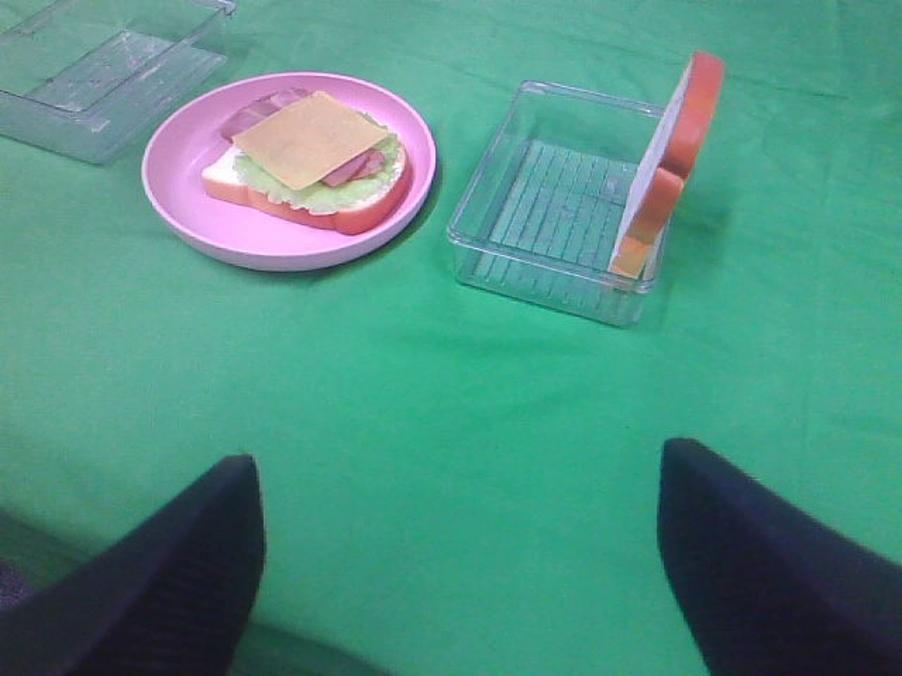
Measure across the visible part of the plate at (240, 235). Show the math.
True size: about 20.3 cm
Opposite edges: (141, 171), (434, 171)
Apparent size = 434 - 141 = 293 px
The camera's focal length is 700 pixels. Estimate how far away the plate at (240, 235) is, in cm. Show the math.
Distance = focal length * true size / apparent size = 700 * 20.3 / 293 = 48.5 cm
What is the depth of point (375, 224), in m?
0.493
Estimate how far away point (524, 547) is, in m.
0.355
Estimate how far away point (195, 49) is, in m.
0.641
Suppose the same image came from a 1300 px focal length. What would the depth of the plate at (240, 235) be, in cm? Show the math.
Distance = focal length * true size / apparent size = 1300 * 20.3 / 293 = 90.1 cm
